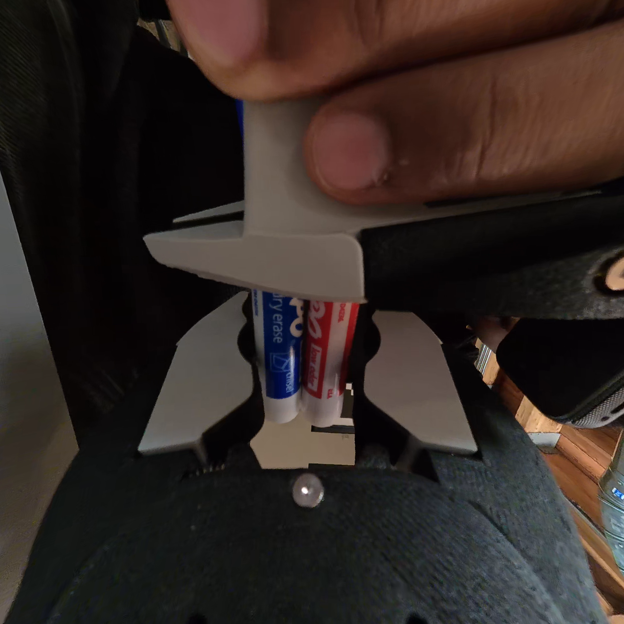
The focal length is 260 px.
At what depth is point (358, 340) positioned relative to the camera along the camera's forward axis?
285 millimetres

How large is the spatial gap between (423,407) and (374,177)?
5.9 cm

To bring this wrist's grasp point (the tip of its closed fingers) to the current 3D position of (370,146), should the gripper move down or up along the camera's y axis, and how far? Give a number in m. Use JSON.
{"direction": "up", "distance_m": 0.017}

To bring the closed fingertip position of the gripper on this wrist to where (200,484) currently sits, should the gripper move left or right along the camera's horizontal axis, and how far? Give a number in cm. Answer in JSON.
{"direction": "left", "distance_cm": 2.0}

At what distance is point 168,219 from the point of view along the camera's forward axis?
220 millimetres

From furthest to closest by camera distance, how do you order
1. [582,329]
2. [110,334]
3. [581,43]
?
[110,334] > [582,329] > [581,43]

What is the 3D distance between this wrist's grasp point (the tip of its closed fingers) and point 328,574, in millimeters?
115

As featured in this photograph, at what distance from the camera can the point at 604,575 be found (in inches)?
77.24

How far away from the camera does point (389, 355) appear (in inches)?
3.44

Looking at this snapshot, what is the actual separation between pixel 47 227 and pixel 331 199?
137 millimetres

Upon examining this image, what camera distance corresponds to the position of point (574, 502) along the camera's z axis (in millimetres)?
2441

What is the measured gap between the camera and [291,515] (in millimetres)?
47

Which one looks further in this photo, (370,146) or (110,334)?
(110,334)

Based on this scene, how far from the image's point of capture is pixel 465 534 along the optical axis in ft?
0.146

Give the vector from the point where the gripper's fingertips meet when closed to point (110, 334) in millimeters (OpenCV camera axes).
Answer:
(-123, 23, 18)

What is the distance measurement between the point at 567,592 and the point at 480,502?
0.014m

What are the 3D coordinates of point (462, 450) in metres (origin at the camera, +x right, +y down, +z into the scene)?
(0.035, 0.032, 0.061)

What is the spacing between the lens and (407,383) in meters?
0.077

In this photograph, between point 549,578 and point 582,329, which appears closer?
point 549,578

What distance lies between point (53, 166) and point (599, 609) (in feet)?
0.734

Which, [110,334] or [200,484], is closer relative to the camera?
[200,484]

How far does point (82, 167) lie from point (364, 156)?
0.688 feet

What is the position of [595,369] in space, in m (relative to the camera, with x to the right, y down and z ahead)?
(0.102, 0.021, 0.094)

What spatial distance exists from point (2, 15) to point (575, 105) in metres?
0.212

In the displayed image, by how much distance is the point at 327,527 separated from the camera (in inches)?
1.78

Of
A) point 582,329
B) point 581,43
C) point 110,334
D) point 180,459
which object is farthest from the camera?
point 110,334

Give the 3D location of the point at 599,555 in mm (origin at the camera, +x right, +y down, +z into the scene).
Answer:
(2216, 1873, 2016)
